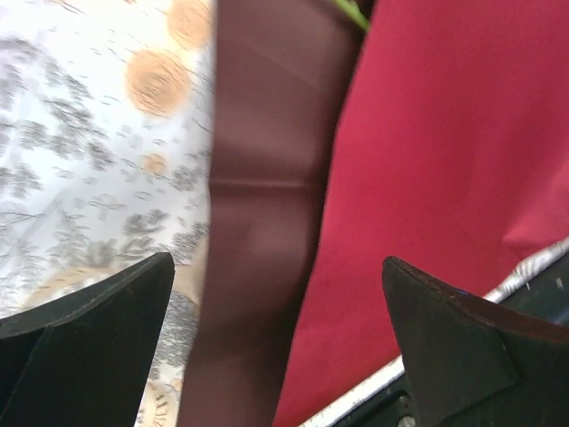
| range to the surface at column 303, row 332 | 25 cm. |
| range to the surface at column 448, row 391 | 9 cm. |
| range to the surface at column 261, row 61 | 22 cm. |
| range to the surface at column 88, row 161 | 23 cm. |
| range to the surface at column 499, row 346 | 7 cm. |
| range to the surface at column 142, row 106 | 22 cm. |
